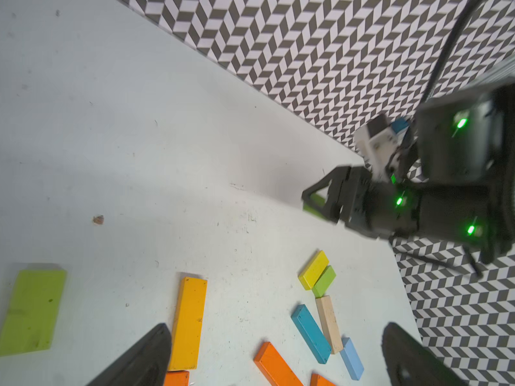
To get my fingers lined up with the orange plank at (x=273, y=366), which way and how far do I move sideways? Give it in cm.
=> right 0.9
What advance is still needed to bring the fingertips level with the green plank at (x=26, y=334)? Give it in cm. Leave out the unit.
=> 4.9
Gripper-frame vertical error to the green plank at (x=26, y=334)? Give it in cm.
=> down 7.6
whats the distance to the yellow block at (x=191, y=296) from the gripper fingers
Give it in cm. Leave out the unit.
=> 19.3
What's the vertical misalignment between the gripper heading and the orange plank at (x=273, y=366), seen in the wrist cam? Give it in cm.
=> down 22.8
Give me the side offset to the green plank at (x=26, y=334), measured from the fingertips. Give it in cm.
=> left 19.3
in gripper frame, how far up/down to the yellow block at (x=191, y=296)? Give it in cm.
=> down 12.0
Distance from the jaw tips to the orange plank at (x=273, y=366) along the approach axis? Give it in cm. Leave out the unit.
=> 10.8
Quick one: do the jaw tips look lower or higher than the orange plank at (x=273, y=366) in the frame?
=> higher
